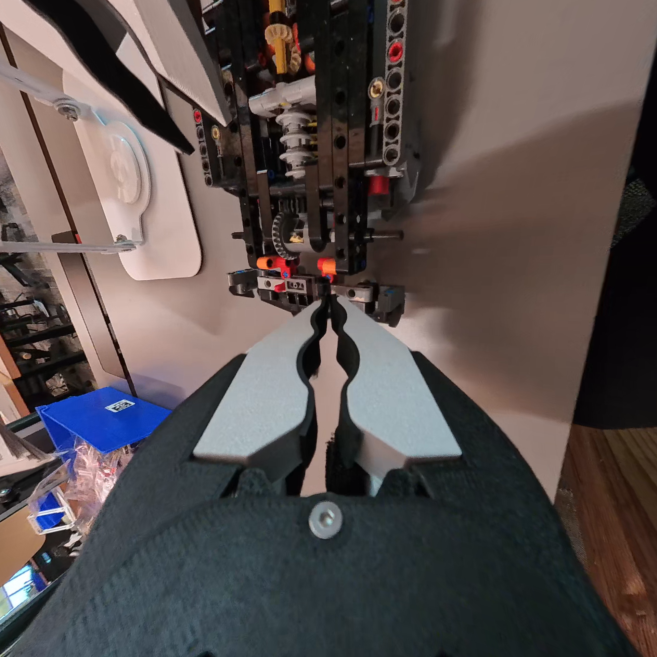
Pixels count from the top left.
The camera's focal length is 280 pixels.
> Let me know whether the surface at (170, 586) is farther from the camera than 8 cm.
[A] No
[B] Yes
A
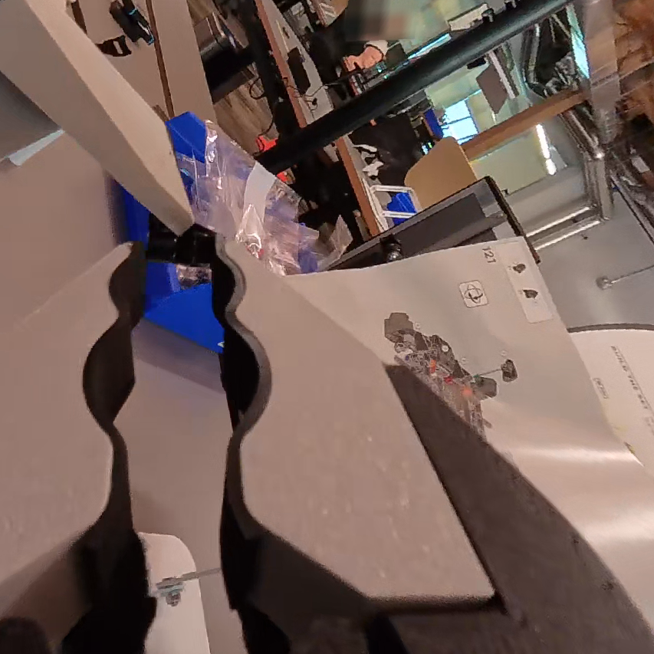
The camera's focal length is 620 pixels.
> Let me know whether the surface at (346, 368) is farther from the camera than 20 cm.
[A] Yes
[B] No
B
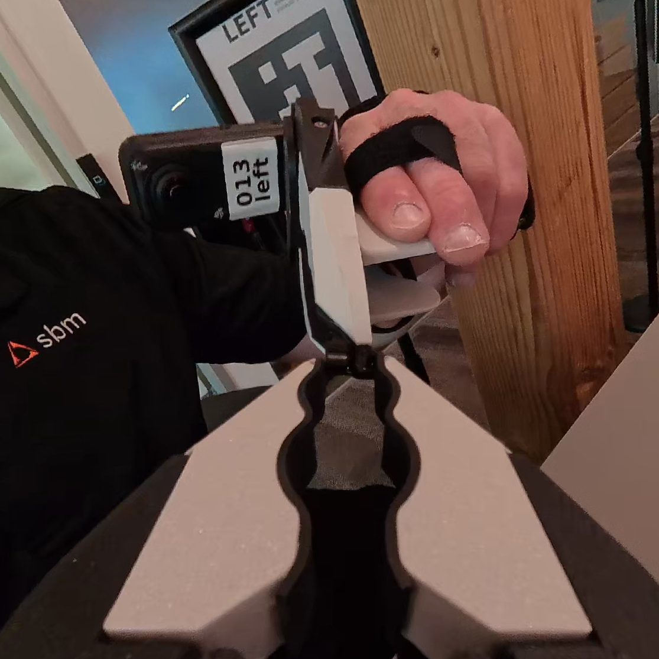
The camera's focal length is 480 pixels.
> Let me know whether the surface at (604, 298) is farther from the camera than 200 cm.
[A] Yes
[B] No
B
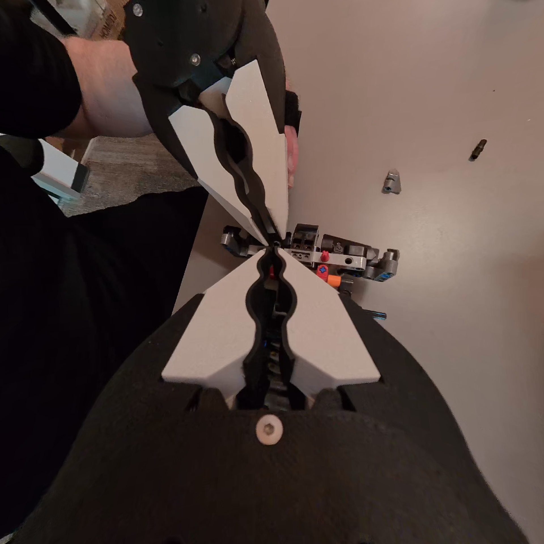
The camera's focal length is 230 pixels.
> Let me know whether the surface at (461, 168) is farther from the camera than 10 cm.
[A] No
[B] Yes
B
